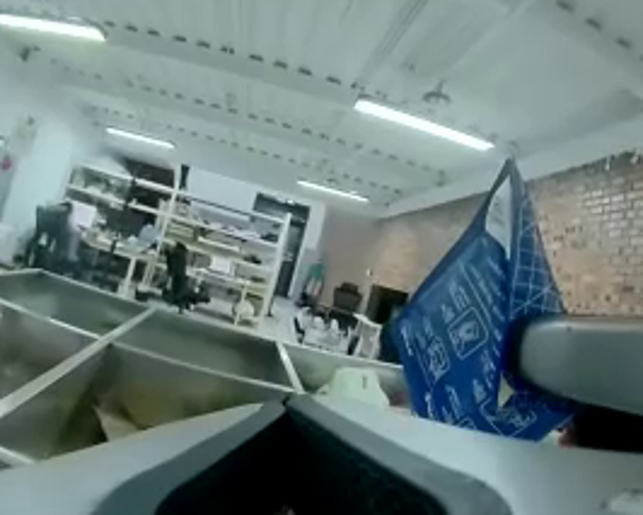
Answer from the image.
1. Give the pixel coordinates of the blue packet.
column 474, row 317
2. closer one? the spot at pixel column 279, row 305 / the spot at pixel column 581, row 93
The spot at pixel column 581, row 93
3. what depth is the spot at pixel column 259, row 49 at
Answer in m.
About 2.67 meters
